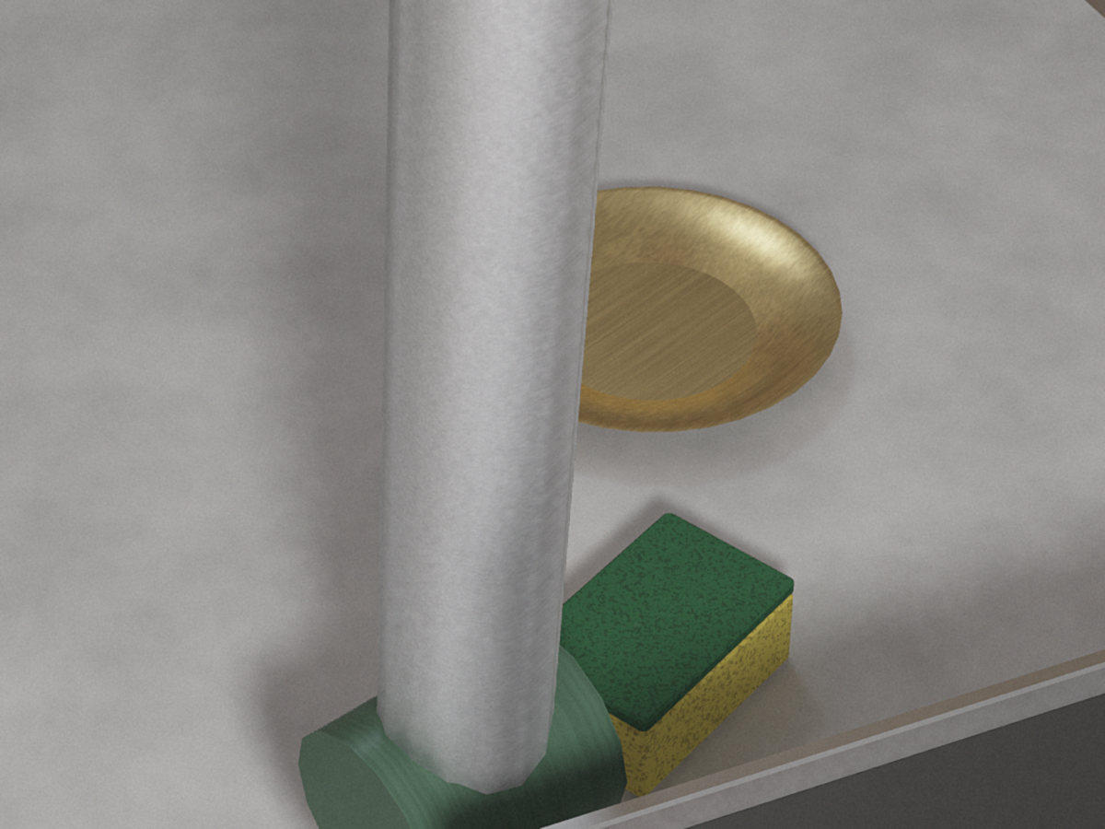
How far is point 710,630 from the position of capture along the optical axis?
1080mm

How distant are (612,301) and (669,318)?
0.085ft

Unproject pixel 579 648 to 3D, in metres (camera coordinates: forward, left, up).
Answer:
(1.074, -0.010, -0.082)

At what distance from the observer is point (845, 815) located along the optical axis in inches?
32.25

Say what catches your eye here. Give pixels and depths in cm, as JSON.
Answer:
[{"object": "plate", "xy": [699, 311], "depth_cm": 126.9}]

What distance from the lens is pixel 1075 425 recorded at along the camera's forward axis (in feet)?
4.009

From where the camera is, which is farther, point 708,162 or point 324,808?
point 708,162

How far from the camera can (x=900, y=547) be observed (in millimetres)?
1170

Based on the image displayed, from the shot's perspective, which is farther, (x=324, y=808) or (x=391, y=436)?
(x=324, y=808)

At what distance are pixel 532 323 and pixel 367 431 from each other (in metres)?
0.466

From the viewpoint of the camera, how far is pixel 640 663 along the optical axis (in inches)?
42.07

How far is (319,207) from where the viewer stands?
1.328 metres

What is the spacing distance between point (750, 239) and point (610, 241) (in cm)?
6.0

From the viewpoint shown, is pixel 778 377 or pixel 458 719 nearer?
pixel 458 719

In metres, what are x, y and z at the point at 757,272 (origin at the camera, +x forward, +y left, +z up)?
(1.279, -0.086, 0.060)

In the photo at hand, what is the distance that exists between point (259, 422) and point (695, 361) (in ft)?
0.588

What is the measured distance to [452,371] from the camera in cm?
77.0

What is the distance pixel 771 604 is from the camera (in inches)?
42.95
